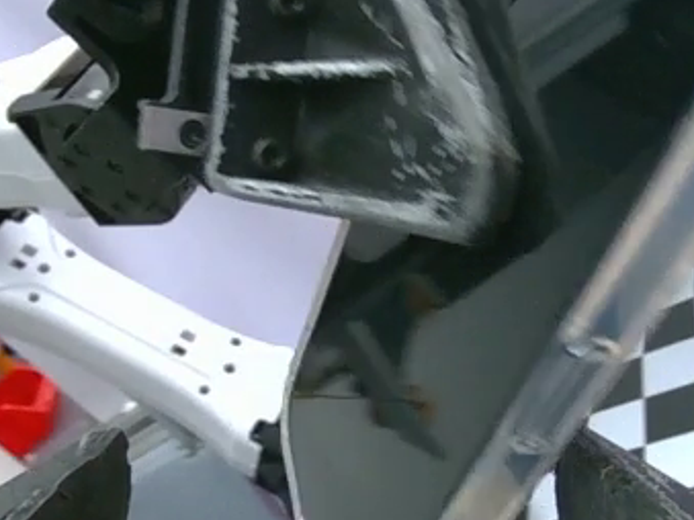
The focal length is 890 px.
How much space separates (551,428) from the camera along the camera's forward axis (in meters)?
0.111

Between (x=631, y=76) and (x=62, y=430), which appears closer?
(x=631, y=76)

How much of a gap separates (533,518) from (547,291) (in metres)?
0.421

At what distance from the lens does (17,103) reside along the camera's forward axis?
341mm

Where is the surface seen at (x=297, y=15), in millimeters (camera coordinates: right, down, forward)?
(-9, -46, 173)

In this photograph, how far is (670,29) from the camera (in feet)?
0.320

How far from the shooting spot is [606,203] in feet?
0.335

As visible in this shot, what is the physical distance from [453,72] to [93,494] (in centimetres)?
7.8

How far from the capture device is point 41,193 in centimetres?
38.9

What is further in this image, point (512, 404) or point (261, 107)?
point (261, 107)

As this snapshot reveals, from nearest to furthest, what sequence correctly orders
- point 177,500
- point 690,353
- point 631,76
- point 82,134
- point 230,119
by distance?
point 631,76 → point 230,119 → point 82,134 → point 690,353 → point 177,500

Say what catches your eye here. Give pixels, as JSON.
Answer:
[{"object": "clear phone case", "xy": [688, 183]}]

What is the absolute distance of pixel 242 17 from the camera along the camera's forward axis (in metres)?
0.172

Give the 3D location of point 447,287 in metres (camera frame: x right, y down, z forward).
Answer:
(0.015, 0.004, 0.136)

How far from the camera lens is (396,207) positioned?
0.133 metres

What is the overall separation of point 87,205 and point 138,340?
151 millimetres

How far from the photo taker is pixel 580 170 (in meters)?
0.108
